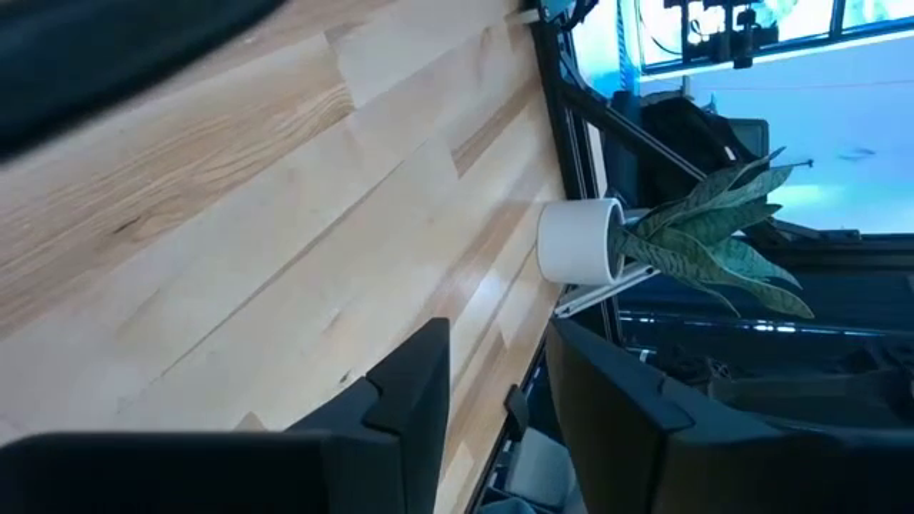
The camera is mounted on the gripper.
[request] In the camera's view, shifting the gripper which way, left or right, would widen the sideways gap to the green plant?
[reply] left
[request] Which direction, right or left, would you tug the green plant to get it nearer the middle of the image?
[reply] left
